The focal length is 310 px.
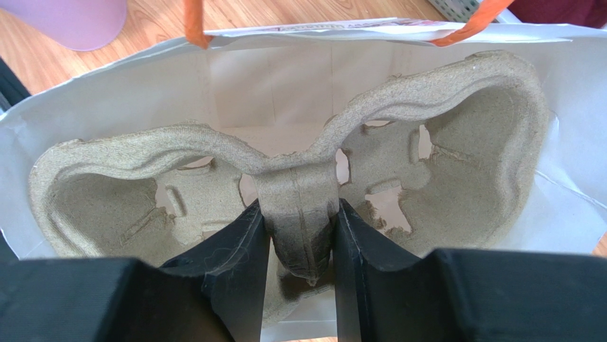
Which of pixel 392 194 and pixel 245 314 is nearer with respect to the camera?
pixel 245 314

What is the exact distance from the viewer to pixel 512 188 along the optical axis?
0.446 feet

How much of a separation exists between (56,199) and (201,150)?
63mm

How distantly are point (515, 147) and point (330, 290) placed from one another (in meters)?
0.100

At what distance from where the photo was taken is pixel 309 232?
0.118 meters

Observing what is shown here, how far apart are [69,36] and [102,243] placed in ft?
1.102

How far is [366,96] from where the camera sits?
0.331 ft

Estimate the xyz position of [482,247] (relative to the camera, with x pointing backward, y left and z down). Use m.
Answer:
(-0.152, -0.091, 0.039)

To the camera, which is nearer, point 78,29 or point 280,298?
point 280,298

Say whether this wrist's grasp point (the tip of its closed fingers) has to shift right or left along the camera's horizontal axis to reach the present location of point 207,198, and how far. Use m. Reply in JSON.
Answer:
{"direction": "left", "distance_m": 0.044}

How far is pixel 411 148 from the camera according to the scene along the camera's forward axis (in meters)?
0.150

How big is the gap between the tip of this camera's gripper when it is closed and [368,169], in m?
0.039

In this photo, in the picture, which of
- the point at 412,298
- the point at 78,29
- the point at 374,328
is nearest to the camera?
the point at 412,298

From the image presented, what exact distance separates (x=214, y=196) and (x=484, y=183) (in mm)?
128

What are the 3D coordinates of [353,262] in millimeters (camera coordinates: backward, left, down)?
(-81, -14, 24)

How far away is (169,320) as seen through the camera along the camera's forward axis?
48 mm

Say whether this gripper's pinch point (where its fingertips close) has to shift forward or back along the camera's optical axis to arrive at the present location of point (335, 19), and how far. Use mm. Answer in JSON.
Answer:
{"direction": "forward", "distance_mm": 241}

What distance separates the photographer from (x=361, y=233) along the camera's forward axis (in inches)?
3.81

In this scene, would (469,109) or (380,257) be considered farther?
(469,109)

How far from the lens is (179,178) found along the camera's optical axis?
139 mm

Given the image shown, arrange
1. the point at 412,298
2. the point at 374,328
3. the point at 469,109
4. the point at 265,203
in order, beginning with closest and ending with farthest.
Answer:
the point at 412,298 < the point at 374,328 < the point at 265,203 < the point at 469,109

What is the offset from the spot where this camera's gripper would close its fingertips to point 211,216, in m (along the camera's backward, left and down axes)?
(-0.004, 0.044, 0.006)

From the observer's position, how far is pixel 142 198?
14.5cm

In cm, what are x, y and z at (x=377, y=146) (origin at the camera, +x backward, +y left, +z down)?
(-14.5, -3.7, -1.1)

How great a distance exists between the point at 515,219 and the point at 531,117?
0.169 ft

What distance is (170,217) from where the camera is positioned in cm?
15.6
